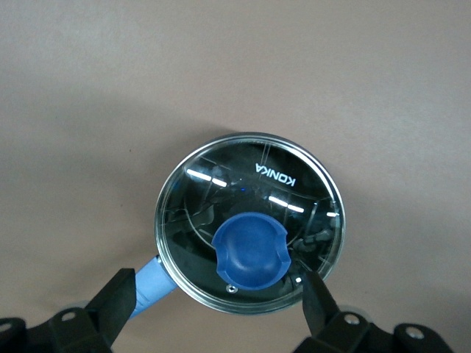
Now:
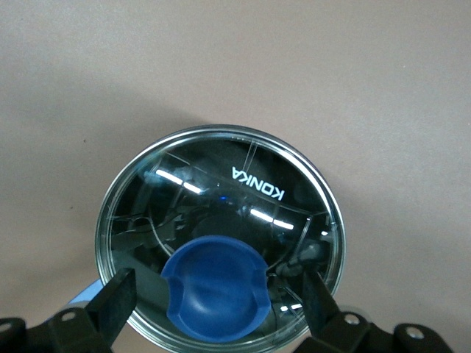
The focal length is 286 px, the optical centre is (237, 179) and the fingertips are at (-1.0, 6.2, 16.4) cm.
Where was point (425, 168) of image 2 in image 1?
[411, 155]
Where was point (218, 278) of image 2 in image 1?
[251, 242]
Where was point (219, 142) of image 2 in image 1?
[241, 145]
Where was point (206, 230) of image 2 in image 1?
[239, 211]
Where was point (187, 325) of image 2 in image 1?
[231, 278]
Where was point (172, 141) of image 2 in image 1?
[206, 148]
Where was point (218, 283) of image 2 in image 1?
[252, 246]
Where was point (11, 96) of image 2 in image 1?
[70, 118]
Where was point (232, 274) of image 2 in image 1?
[262, 239]
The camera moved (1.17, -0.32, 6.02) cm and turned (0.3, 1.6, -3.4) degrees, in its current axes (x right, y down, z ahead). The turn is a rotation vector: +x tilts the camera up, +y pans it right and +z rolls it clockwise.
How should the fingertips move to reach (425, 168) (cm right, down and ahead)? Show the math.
Same point in image 1: (411, 155)
Lens distortion: small
Corrected for the turn = (411, 155) rotated by (-0.3, -1.6, 3.4) degrees = (401, 167)
Shift in x = 401 - 425 = -24 px
Pixels from centre = 401 - 237 = 164 px
Depth = (focal length · move right - pixels from centre · move ahead) / shift = (286 · 1.17 - 164 · 6.02) / (-24) = (334.62 - 987.28) / (-24) = -652.66 / (-24) = 27.2 cm
Right of the camera ≈ 18.1 cm
Down from the camera ≈ -1.1 cm
Offset = (right, down, depth) - fingertips = (18.1, -1.1, 27.2) - (-1.0, 6.2, 16.4) = (19.1, -7.3, 10.8) cm
If I closed now, would that point be between the fingertips? no
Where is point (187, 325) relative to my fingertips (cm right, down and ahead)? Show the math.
Same point in image 1: (231, 278)
Lens distortion: small
Corrected for the turn = (231, 278) rotated by (-0.3, -1.6, 3.4) degrees = (217, 279)
Shift in y = 279 - 325 = -46 px
Pixels from centre = 279 - 179 = 100 px
Depth = (focal length · move down - pixels from centre · move ahead) / shift = (286 · (-0.32) - 100 · 6.02) / (-46) = (-91.52 - 602) / (-46) = -693.52 / (-46) = 15.1 cm
Right of the camera = (x - centre x) · depth / focal length = (187 - 237) · 15.1 / 286 = -2.6 cm
Down from the camera = (y - centre y) · depth / focal length = (325 - 179) · 15.1 / 286 = 7.7 cm
Offset = (right, down, depth) - fingertips = (-2.6, 7.7, 15.1) - (-1.0, 6.2, 16.4) = (-1.6, 1.5, -1.3) cm
If I closed now, would that point be between the fingertips? maybe
